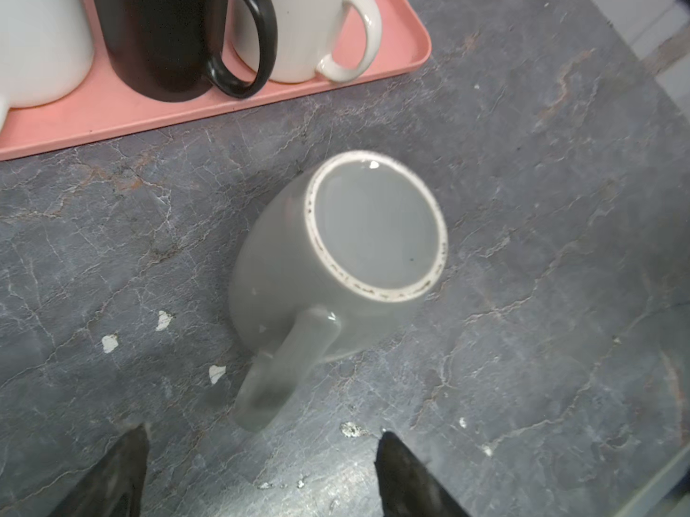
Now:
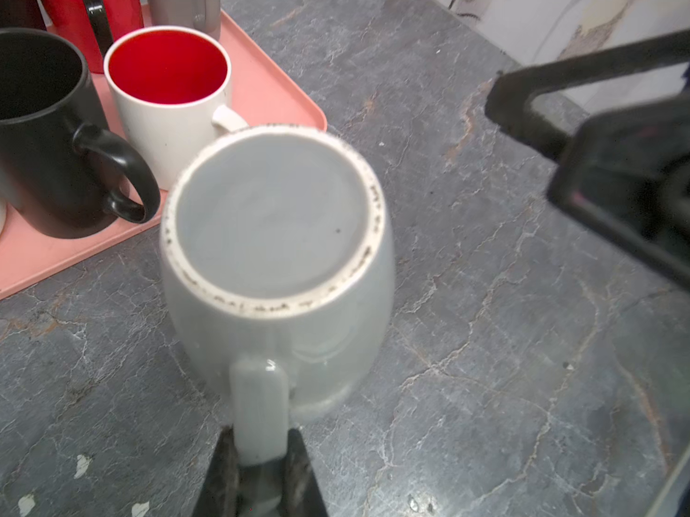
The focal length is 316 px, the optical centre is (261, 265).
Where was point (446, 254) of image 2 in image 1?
[523, 211]
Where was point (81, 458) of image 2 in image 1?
[162, 314]
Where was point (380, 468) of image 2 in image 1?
[437, 385]
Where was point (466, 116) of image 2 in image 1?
[563, 81]
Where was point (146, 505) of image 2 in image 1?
[222, 368]
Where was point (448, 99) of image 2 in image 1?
[548, 58]
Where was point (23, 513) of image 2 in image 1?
[106, 350]
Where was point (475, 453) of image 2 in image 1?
[522, 392]
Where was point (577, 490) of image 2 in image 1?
[603, 442]
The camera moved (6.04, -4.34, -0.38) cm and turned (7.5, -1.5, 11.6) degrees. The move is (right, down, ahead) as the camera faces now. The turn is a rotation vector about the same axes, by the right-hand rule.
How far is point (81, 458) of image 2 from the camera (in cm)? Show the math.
In image 1: (162, 314)
Lens distortion: small, but non-square pixels can throw off triangulation
Depth by eye ≈ 18.0 cm
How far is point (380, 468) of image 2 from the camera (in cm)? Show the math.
In image 1: (437, 385)
Lens distortion: small, but non-square pixels can throw off triangulation
Depth by eye ≈ 19.3 cm
